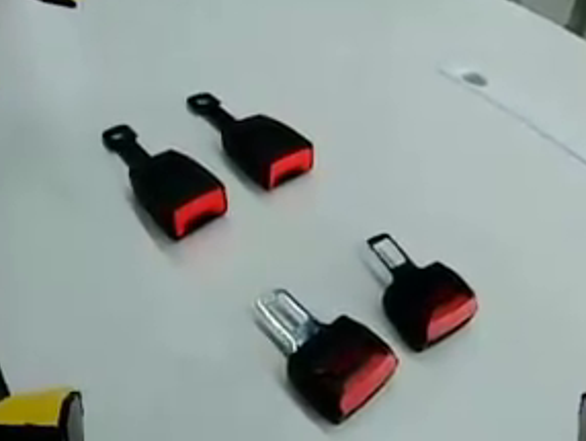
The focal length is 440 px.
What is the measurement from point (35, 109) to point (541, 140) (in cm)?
63.0

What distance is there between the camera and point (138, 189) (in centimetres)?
31.9

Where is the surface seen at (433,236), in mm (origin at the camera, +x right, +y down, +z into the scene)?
(117, 14, 350)

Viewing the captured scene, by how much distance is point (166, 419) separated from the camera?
0.729 feet

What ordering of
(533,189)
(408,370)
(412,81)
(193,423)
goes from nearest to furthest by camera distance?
(193,423) < (408,370) < (533,189) < (412,81)

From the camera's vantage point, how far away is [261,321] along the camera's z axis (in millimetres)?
277

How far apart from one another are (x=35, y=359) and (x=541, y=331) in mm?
362

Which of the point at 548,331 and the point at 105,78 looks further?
the point at 105,78

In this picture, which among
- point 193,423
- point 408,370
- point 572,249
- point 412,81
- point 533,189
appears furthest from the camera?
point 412,81

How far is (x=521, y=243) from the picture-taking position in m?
0.358

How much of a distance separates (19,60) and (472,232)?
2.033 ft

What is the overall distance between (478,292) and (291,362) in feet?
0.538

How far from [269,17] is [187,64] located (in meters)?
0.217

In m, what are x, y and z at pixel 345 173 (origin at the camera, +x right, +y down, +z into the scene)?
(0.048, -0.043, 0.394)

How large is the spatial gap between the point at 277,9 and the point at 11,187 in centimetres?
54.1

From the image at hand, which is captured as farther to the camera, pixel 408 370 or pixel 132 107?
pixel 132 107

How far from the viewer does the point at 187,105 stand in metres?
0.445

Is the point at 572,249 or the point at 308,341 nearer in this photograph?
the point at 308,341

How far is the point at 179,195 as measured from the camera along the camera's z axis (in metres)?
0.304

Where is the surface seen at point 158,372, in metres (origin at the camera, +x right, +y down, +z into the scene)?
(-0.081, 0.091, 0.242)

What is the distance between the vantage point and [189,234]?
1.053ft

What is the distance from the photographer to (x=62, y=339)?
0.246 meters

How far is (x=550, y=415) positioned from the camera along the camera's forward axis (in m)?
0.241
